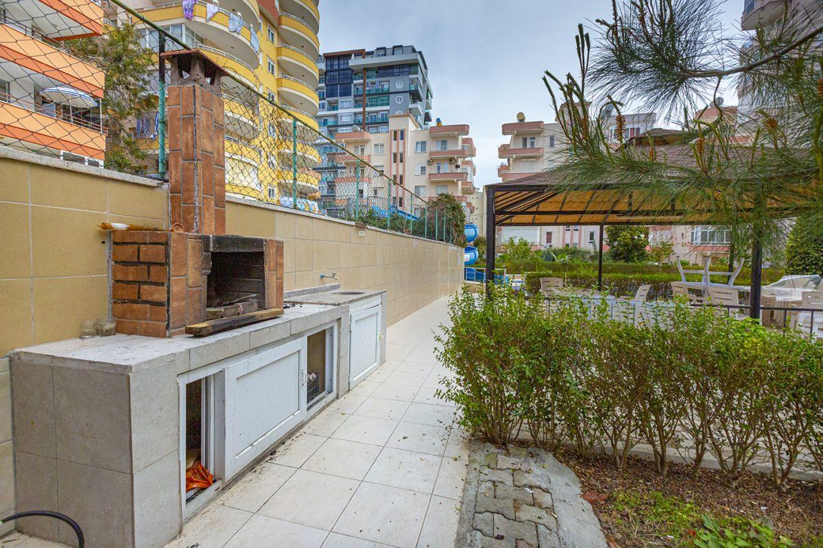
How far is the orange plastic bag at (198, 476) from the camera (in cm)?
186.5
